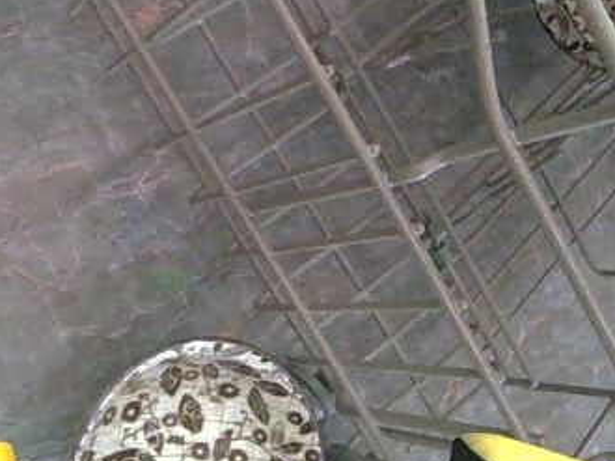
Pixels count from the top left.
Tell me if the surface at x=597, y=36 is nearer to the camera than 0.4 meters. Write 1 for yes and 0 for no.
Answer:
1
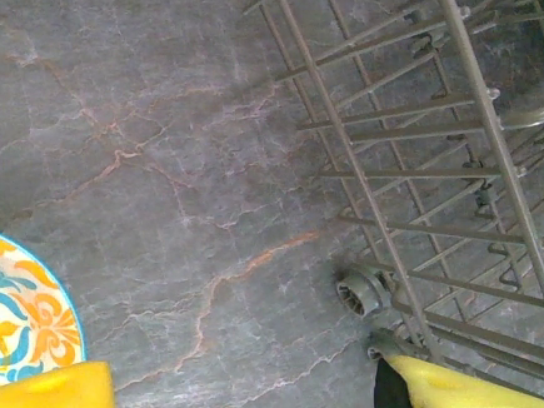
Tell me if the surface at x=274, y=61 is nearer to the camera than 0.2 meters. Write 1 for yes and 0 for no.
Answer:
0
